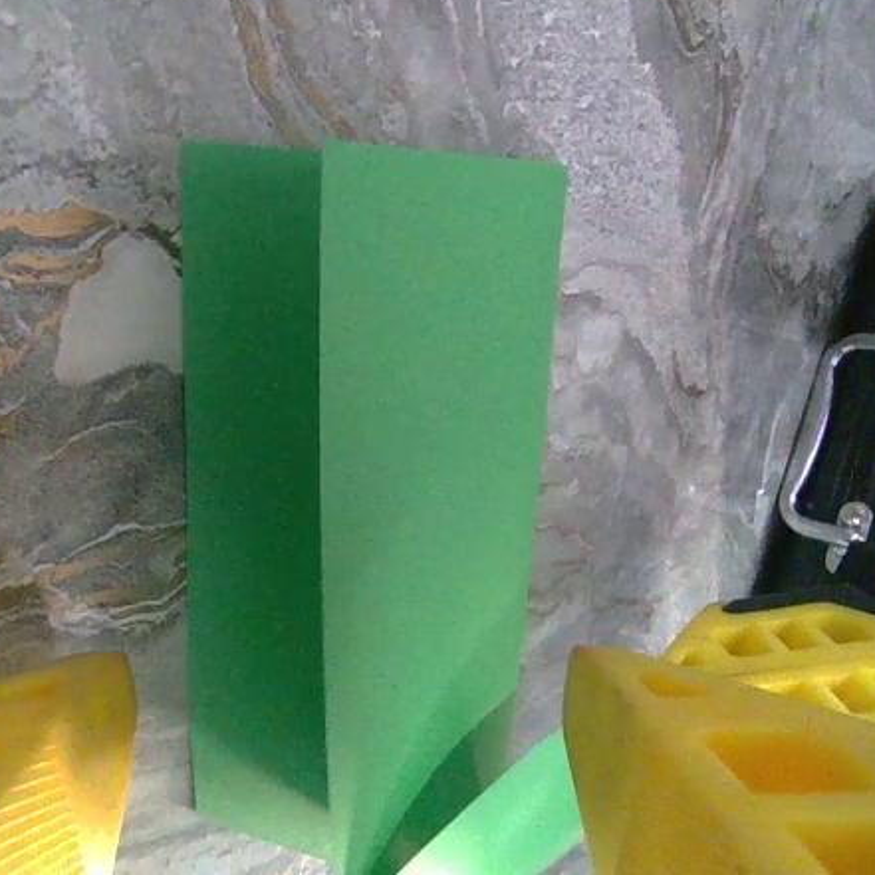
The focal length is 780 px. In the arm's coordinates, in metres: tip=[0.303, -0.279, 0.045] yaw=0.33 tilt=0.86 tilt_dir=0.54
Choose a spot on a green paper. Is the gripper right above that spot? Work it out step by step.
Green paper: at (372, 288)
Spot straight below the gripper: (225, 624)
Gap right in the image ≈ 0.023 m
Gap up in the image ≈ 0.044 m
Image right, in the arm's axes = (cos(yaw), sin(yaw)) = (cos(0.33), sin(0.33)) = (0.946, 0.324)
Image up, in the arm's axes = (-sin(yaw), cos(yaw)) = (-0.324, 0.946)
Move = gap right * image right + gap up * image up = 0.023 * (0.946, 0.324) + 0.044 * (-0.324, 0.946) = (0.008, 0.049) m
Target = tip + move = (0.303, -0.279) + (0.008, 0.049) = (0.311, -0.230) m
Length of the move = sqrt(0.008^2 + 0.049^2) = 0.050 m
Lined up (within 0.02 m)? 0.050 >= 0.02, so no
